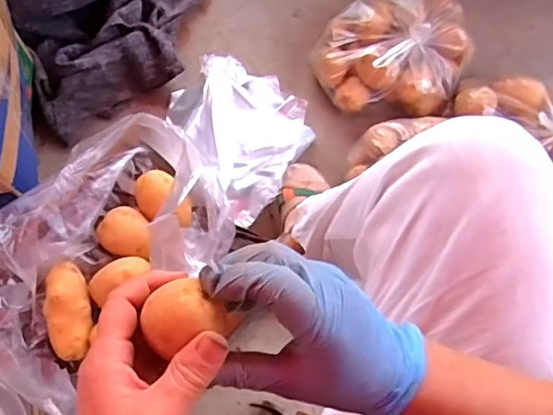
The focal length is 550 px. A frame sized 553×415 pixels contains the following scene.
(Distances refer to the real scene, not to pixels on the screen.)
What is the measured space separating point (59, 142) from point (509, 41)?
791mm

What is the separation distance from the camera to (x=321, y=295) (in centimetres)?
28.4

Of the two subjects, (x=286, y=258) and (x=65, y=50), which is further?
(x=65, y=50)

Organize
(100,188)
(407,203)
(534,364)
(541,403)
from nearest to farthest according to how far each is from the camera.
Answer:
(541,403)
(534,364)
(407,203)
(100,188)

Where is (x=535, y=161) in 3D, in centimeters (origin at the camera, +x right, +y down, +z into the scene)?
(19.3, -3.4, 44.5)

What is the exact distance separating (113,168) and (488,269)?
37.5 cm

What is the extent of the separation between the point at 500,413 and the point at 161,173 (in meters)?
0.393

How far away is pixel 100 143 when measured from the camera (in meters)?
0.526

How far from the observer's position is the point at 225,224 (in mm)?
531

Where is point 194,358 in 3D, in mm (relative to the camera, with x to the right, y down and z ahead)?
(-42, 76, 274)

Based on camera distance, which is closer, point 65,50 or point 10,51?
point 10,51

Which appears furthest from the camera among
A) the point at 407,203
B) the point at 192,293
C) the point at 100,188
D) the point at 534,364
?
the point at 100,188

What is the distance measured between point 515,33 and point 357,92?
0.302m

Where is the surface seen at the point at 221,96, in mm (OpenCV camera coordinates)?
(-88, -169, 842)

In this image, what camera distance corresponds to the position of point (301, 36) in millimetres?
1005

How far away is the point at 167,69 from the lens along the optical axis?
91.2 centimetres

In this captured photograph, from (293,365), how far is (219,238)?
0.244 m

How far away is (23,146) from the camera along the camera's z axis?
1.765ft

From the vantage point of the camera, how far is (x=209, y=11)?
3.267ft

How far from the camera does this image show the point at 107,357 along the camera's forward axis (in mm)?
277

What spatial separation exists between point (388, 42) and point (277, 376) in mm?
750

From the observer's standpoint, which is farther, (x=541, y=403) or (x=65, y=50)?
(x=65, y=50)

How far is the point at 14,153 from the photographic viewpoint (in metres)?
0.507
